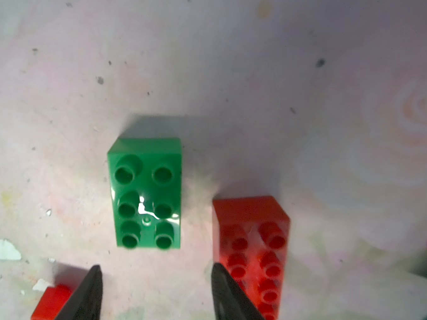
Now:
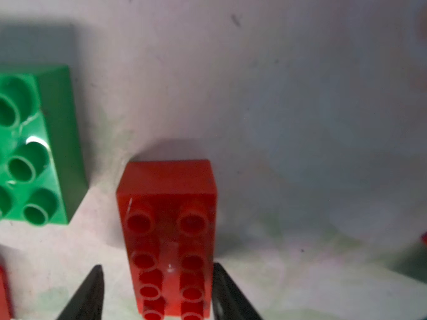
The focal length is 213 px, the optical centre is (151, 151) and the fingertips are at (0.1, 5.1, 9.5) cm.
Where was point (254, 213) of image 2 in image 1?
[303, 233]
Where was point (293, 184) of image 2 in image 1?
[331, 209]
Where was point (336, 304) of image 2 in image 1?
[370, 305]
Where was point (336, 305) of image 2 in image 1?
[370, 306]
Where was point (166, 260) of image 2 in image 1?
[252, 271]
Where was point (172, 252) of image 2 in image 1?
[256, 264]
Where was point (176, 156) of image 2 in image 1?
[247, 194]
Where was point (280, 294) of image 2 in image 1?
[325, 299]
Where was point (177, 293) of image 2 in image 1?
[260, 296]
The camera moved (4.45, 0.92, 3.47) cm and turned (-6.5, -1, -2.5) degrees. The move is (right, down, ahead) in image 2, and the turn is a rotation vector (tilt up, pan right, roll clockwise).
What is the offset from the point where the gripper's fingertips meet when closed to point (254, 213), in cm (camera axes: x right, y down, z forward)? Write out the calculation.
Match in image 1: (303, 233)
Lens distortion: small
Without the rotation = (303, 233) rotated by (6.5, 1, 2.5) degrees = (300, 213)
Shift in x = 300 - 254 = 46 px
Pixels from centre = 300 - 151 = 149 px
Depth = (focal length × move right - pixels from centre × move ahead) / shift = (213 × 4.45 - 149 × 3.47) / 46 = (947.85 - 517.03) / 46 = 430.82 / 46 = 9.4 cm
Right of the camera ≈ 4.6 cm
Down from the camera ≈ 2.5 cm
From the fingertips = (right, down, depth) - fingertips = (4.6, 2.5, 9.4) - (0.1, 5.1, 9.5) = (4.5, -2.6, -0.1) cm
If I closed now, would that point be between the fingertips? no
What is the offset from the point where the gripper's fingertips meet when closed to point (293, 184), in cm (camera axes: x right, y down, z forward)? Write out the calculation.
Match in image 1: (331, 209)
Lens distortion: small, but non-square pixels can throw off triangulation
Depth ≈ 8.2 cm
Right of the camera = (x - centre x) × depth / focal length = (293 - 151) × 8.2 / 213 = 5.5 cm
Down from the camera = (y - centre y) × depth / focal length = (184 - 151) × 8.2 / 213 = 1.3 cm
From the fingertips = (right, down, depth) - fingertips = (5.5, 1.3, 8.2) - (0.1, 5.1, 9.5) = (5.4, -3.8, -1.3) cm
If I closed now, would that point be between the fingertips? no
